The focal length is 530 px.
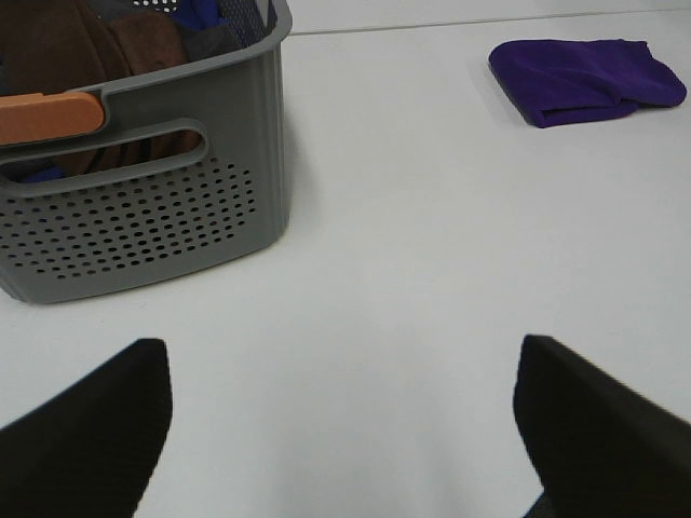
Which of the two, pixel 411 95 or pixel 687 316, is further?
pixel 411 95

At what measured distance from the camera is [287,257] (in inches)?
17.93

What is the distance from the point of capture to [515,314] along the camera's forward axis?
423 millimetres

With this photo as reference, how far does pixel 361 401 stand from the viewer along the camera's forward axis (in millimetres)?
373

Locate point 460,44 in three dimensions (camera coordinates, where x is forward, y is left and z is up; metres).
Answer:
(0.688, -0.150, 0.245)

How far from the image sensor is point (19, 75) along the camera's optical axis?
0.428 m

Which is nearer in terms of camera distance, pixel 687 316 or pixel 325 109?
pixel 687 316

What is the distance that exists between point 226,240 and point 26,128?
0.168m

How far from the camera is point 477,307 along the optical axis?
0.427 meters

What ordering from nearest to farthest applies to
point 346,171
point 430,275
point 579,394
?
1. point 579,394
2. point 430,275
3. point 346,171

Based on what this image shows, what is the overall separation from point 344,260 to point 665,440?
1.249 ft

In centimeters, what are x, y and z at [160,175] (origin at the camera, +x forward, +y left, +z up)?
(34.0, 11.7, 3.8)

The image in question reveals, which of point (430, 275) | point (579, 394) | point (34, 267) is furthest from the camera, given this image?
point (430, 275)

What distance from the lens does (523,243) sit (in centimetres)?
47.1

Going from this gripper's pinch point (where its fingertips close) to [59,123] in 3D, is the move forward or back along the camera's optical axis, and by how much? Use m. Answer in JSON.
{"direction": "forward", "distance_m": 0.160}

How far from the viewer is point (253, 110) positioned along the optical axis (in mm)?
336

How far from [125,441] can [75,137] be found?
0.244 m

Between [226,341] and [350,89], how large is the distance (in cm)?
34.6

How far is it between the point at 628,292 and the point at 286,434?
0.971 ft

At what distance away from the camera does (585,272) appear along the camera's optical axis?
452 millimetres

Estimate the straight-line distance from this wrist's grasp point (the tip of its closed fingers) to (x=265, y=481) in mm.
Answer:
255

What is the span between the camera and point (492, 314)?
42.3 cm

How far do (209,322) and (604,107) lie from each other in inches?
18.79

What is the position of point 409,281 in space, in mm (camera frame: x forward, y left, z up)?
(442, -55, -38)

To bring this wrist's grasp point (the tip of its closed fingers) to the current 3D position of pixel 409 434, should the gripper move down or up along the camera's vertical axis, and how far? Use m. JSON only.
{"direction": "down", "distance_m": 0.102}

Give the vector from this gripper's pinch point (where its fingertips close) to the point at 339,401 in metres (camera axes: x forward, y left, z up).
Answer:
(0.252, 0.003, -0.085)

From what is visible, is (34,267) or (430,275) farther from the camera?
(430,275)
